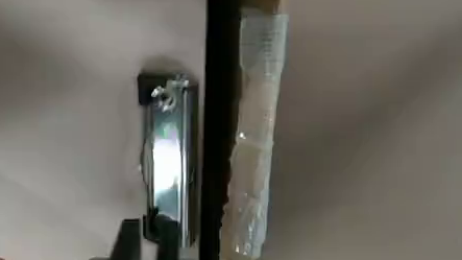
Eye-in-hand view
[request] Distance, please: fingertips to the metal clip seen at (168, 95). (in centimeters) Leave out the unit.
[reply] 6.4
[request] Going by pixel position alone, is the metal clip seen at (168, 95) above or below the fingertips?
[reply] above
